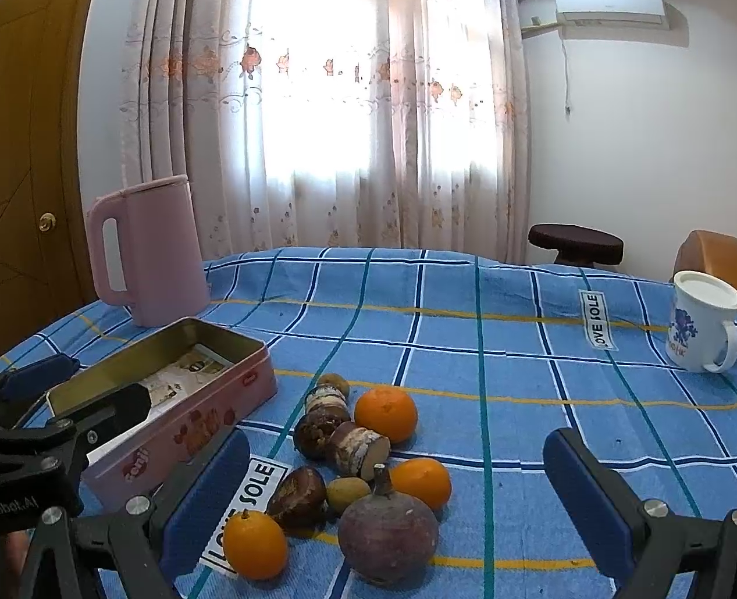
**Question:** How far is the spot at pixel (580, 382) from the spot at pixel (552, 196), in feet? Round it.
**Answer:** 8ft

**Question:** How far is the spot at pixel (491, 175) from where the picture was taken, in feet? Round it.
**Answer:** 7ft

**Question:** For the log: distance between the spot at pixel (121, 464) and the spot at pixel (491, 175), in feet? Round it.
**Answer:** 7ft

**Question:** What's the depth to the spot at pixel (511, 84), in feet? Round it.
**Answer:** 6ft

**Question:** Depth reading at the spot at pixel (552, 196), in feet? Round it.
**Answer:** 7ft

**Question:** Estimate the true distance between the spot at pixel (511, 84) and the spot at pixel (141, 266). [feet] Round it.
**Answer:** 8ft

